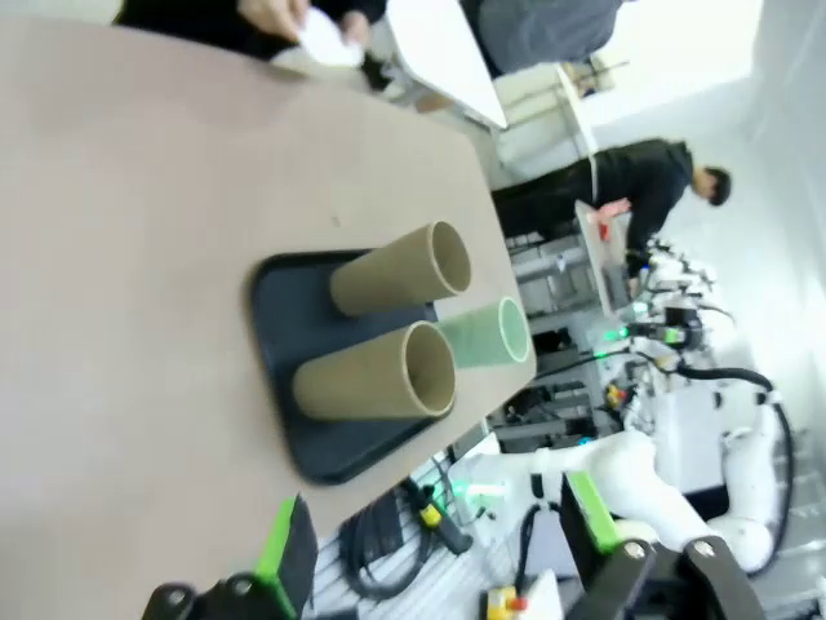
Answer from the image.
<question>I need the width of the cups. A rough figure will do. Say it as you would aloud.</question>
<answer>Seven centimetres.</answer>
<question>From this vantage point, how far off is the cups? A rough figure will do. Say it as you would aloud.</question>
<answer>Fifty-one centimetres.</answer>
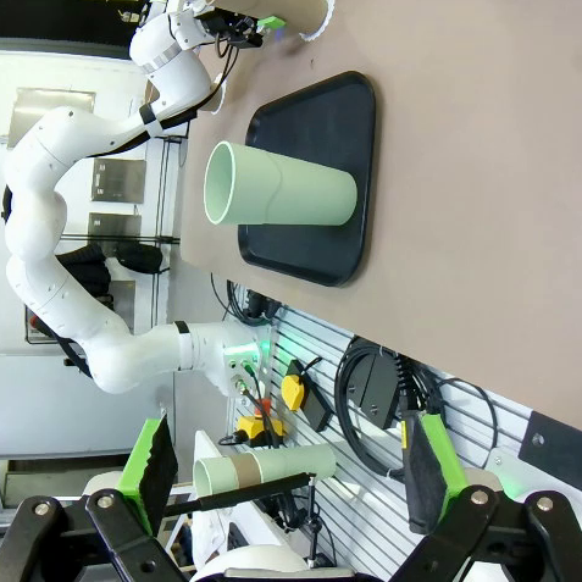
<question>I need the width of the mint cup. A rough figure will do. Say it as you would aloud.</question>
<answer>Eight centimetres.</answer>
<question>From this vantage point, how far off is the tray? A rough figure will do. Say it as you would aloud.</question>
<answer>Fifty-one centimetres.</answer>
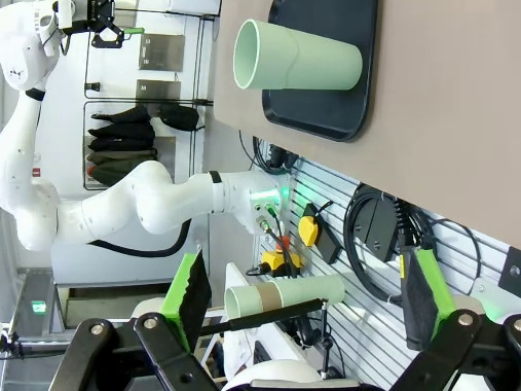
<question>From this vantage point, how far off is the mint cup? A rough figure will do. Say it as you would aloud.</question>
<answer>Forty-four centimetres.</answer>
